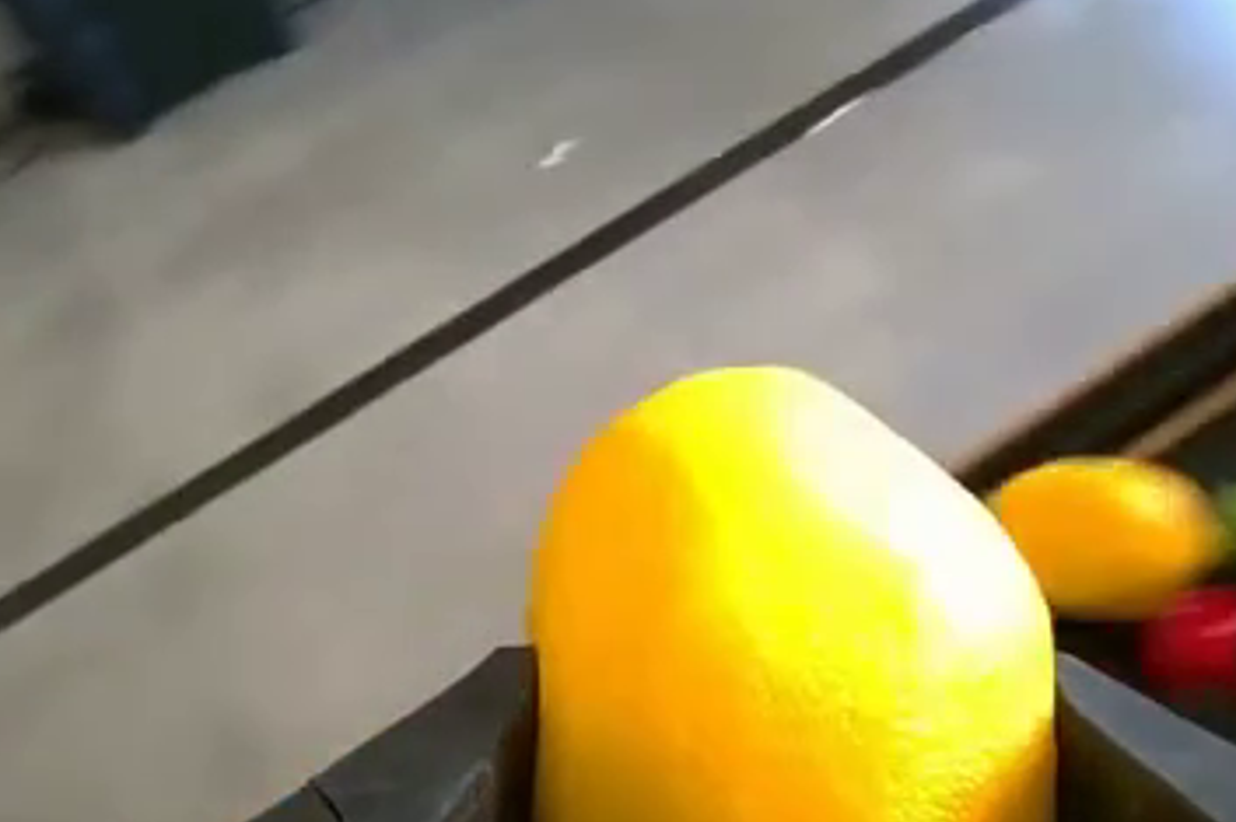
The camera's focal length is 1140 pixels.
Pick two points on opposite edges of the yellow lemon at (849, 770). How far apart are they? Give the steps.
Actual span ~ 4.2 cm
Endpoints: (539, 743), (1052, 788)
Apparent span = sqrt((1052 - 539)**2 + (788 - 743)**2) = 515 px
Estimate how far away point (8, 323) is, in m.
2.21
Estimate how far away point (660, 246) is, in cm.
185.1
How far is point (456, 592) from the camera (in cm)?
154.2
